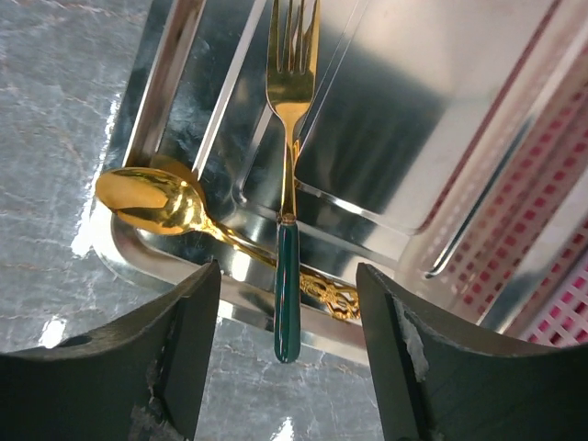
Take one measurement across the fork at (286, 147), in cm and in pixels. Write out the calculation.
Actual size ≈ 17.3 cm
Edges: (275, 352), (294, 21)
Size in the image = √((294 − 275)² + (352 − 21)²) = 332 px
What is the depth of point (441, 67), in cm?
17.9
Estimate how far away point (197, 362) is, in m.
0.112
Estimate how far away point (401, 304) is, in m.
0.096
